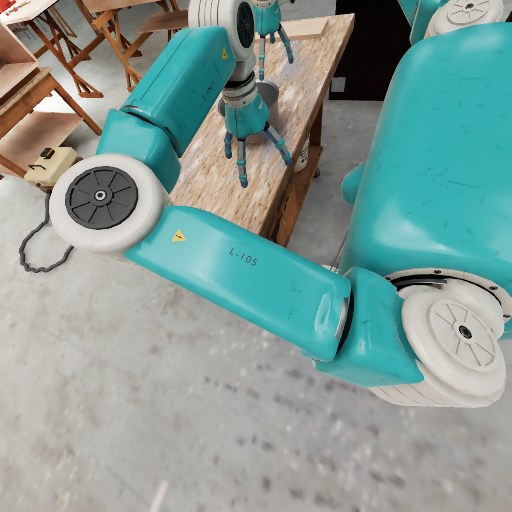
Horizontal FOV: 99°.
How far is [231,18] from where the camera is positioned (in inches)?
10.13

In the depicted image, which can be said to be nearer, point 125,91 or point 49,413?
point 49,413

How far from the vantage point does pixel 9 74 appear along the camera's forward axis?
2.168m

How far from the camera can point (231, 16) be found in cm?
25.6

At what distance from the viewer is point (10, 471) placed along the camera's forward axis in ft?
4.496

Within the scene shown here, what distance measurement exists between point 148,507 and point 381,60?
3.401 meters

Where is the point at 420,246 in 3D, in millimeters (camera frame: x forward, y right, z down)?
(207, 157, -9)

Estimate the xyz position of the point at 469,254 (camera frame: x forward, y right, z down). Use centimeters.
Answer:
(19.0, 18.8, -0.1)

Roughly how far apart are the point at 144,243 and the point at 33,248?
298.5 cm

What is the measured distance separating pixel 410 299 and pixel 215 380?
1411 mm

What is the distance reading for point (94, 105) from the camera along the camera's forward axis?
10.788ft

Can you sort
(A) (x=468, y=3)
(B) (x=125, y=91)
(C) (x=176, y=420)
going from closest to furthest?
(A) (x=468, y=3)
(C) (x=176, y=420)
(B) (x=125, y=91)

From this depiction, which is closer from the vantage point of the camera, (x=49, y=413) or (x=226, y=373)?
(x=226, y=373)

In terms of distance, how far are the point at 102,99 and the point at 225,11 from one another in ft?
14.366

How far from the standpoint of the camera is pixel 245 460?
114.2 cm

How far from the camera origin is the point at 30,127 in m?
2.857

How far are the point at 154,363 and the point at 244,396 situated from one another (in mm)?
654

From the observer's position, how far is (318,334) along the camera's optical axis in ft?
0.570

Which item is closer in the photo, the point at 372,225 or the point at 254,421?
the point at 372,225

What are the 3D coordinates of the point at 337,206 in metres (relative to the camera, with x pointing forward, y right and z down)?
(1.658, 0.624, -0.379)

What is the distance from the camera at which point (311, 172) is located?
5.292 ft

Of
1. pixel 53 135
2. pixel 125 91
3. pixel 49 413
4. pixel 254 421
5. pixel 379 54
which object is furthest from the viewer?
pixel 125 91

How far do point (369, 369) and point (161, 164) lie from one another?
0.262 meters
